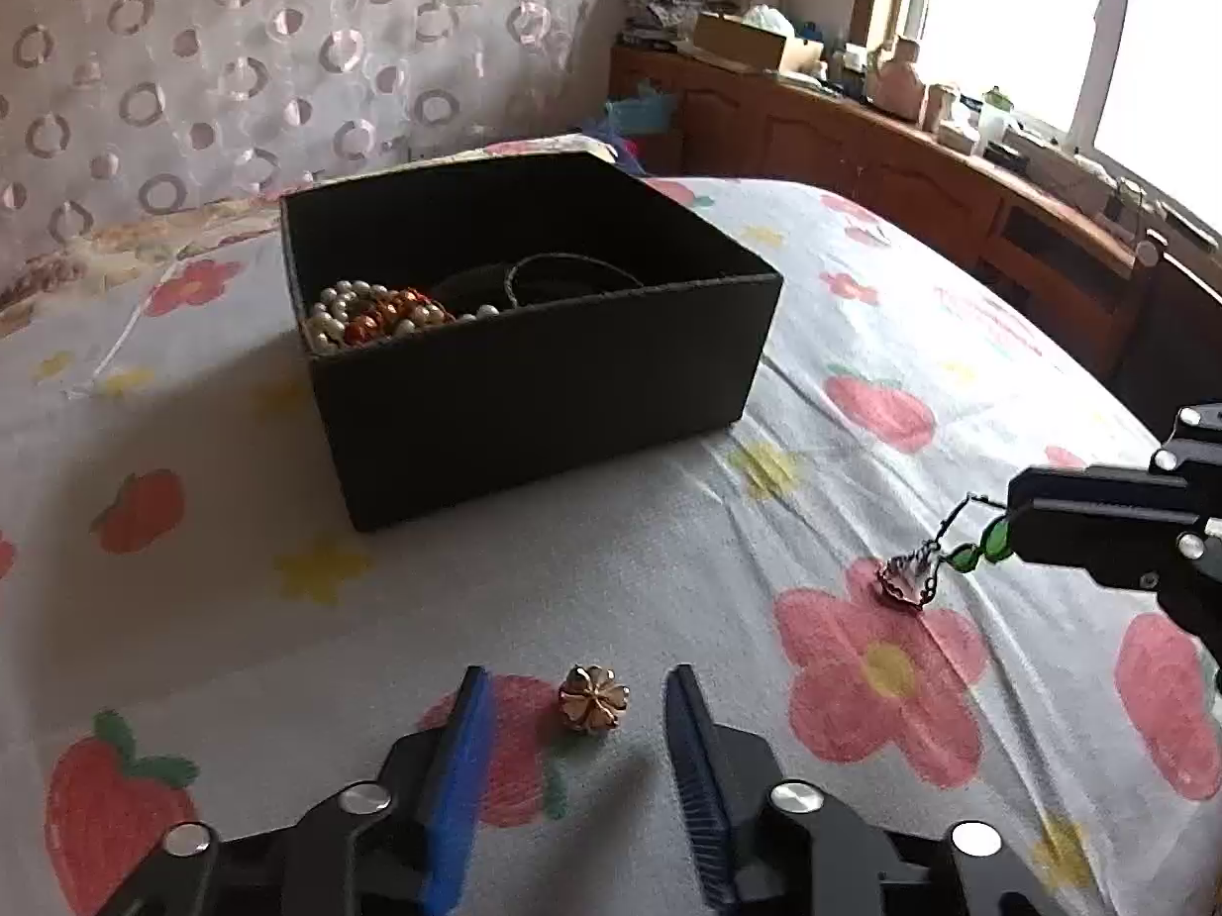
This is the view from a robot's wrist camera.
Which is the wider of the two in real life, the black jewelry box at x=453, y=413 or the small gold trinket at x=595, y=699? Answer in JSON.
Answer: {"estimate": "black jewelry box"}
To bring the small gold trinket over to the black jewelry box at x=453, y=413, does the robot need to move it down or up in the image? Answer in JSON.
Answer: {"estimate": "up"}
